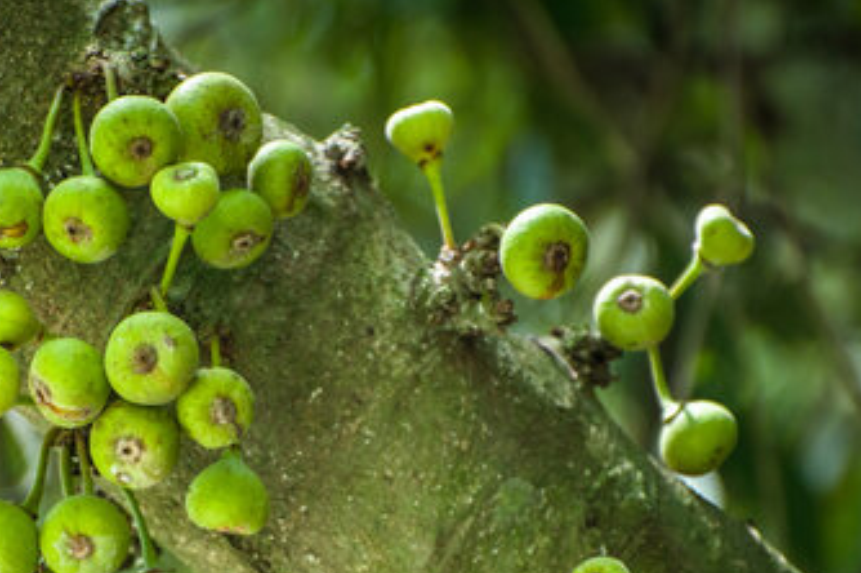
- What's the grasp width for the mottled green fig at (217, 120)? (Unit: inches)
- Around 1.1 inches
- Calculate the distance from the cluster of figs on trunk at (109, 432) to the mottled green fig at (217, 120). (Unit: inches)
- Around 3.6 inches
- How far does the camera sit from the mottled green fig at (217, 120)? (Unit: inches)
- Around 20.7 inches
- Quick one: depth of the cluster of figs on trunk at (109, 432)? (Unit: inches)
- Around 19.9 inches
